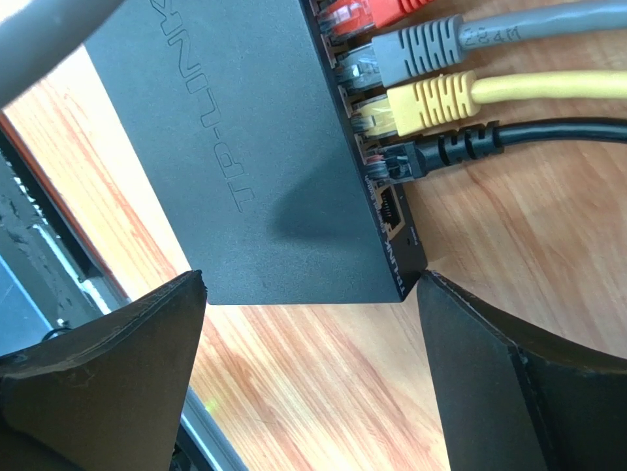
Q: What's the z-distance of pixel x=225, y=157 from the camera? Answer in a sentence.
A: The distance between the lens and pixel x=225, y=157 is 14.3 cm.
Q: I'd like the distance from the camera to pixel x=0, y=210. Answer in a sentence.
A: The range from the camera to pixel x=0, y=210 is 33.4 cm.
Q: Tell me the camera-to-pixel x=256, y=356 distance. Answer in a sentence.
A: Pixel x=256, y=356 sits 24.1 cm from the camera.
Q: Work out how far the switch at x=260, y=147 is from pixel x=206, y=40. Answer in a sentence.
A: A straight line from the switch at x=260, y=147 to pixel x=206, y=40 would be 3.6 cm long.
